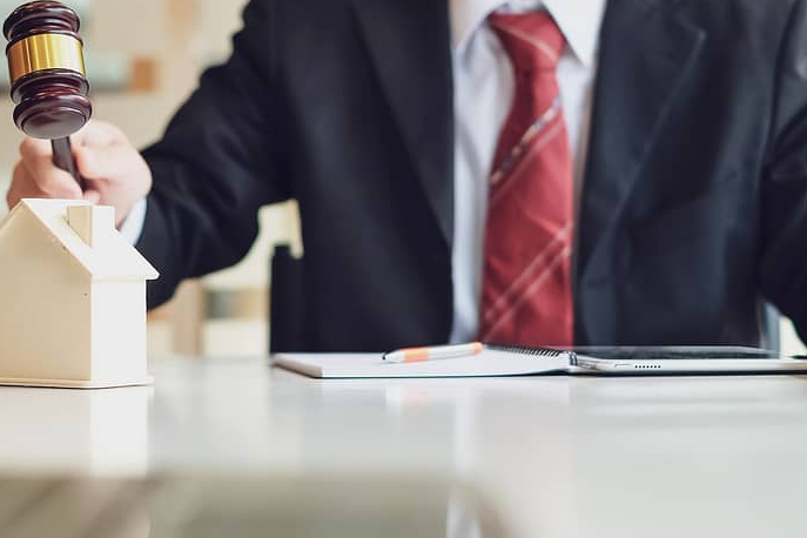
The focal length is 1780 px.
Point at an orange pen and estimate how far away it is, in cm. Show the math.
Location: (432, 352)
Edge pixels: (383, 357), (482, 348)
Size in the image = sqrt((482 - 383)^2 + (357 - 348)^2) = 99 px
Actual size: about 6.4 cm
Depth = focal length * actual size / size in the image = 1780 * 6.4 / 99 = 115.1 cm
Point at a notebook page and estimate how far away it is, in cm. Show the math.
Location: (421, 369)
Edge pixels: (276, 363), (567, 363)
Size in the image = 567 - 276 = 291 px
Actual size: about 17.9 cm
Depth = focal length * actual size / size in the image = 1780 * 17.9 / 291 = 109.5 cm
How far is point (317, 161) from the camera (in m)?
1.692
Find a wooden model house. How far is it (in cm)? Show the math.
Location: (55, 301)
Edge pixels: (48, 200), (64, 385)
Size in the image = sqrt((64 - 48)^2 + (385 - 200)^2) = 186 px
Actual size: about 10.7 cm
Depth = focal length * actual size / size in the image = 1780 * 10.7 / 186 = 102.4 cm
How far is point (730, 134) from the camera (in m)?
1.622
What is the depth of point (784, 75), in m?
1.653
